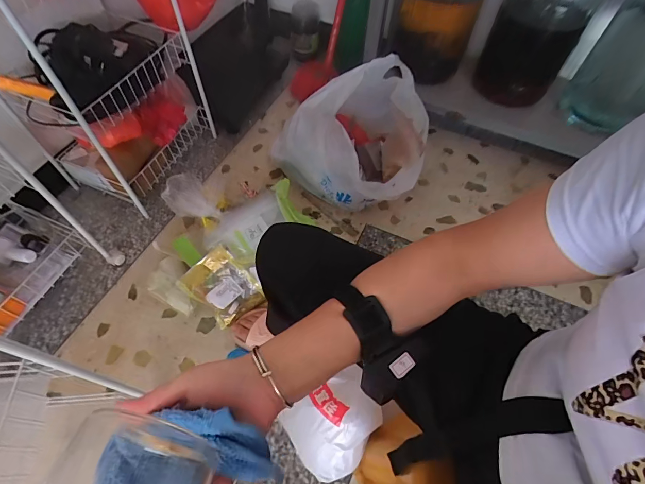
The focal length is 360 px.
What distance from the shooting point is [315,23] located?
5.575 ft

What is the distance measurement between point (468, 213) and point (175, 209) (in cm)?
84.3

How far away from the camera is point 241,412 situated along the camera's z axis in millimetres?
300

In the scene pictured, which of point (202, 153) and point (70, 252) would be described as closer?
point (70, 252)

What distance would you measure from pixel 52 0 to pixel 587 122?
57.03 inches

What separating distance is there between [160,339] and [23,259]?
13.02 inches

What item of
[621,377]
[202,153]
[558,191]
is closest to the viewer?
[621,377]

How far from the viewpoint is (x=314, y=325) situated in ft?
1.133

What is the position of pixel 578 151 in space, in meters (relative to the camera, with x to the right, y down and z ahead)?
(0.876, -0.311, 1.226)

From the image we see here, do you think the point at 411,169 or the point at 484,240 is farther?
the point at 411,169

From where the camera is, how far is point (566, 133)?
1201 millimetres

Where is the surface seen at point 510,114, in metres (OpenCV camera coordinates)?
(0.615, -0.420, 1.175)

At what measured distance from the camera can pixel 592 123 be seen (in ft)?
3.835

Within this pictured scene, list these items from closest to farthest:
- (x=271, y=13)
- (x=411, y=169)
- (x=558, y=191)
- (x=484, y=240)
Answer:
(x=558, y=191) < (x=484, y=240) < (x=411, y=169) < (x=271, y=13)

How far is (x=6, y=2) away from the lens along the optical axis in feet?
1.777

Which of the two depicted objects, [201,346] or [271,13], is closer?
[201,346]

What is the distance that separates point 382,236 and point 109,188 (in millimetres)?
780

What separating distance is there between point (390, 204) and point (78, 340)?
0.896 metres

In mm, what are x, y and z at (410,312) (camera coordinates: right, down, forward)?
(86, 69, 349)

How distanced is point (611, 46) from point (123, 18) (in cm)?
131.3

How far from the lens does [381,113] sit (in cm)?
113.2

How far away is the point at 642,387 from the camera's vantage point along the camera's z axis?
0.630 feet

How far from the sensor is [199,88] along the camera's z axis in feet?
3.584
